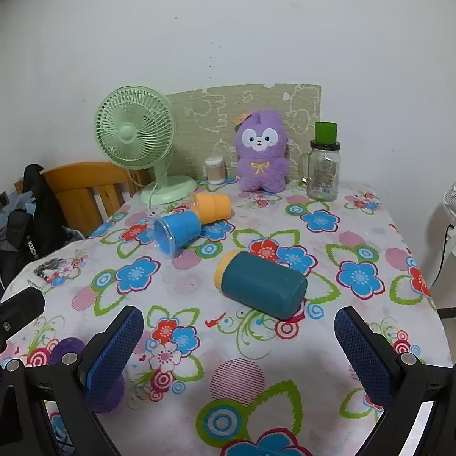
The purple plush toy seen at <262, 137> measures 12.4 cm across.
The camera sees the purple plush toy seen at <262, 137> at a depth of 54.7 cm.
